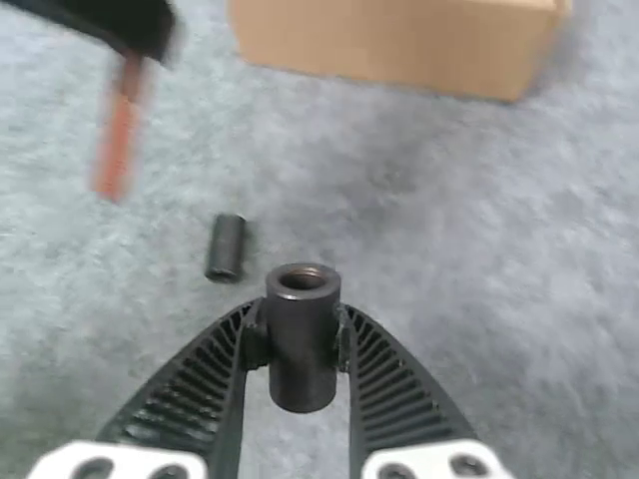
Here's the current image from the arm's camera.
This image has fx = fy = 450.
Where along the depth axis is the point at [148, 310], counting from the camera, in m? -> 0.239
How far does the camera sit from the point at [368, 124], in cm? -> 28.2
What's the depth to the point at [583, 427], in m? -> 0.198
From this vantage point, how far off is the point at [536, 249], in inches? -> 9.3
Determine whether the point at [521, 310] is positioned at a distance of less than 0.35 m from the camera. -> Yes.
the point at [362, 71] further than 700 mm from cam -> No.
